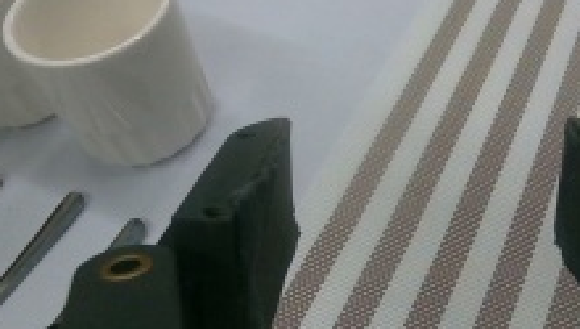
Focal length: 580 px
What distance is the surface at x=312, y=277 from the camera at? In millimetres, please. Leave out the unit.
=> 222
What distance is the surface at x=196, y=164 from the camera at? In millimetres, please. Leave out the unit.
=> 262
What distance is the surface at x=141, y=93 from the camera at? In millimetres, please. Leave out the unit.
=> 230
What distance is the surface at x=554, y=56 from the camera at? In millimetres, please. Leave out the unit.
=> 265
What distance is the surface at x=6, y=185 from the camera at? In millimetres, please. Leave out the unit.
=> 274
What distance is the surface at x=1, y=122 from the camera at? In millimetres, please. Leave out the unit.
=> 284
